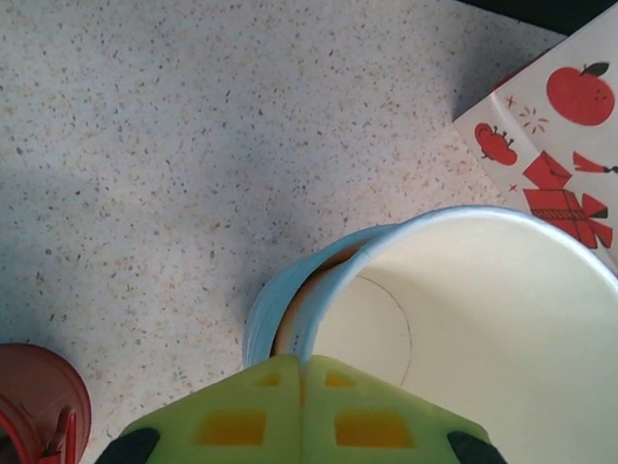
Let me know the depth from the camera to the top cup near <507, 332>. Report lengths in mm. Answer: 141 mm
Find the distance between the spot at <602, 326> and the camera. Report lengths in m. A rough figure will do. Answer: 0.11 m
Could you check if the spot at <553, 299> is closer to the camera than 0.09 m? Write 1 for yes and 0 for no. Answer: 0
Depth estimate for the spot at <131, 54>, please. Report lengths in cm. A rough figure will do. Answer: 30 cm
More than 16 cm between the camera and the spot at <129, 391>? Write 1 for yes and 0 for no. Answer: 1
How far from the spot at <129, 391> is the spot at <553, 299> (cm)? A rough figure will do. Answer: 24 cm
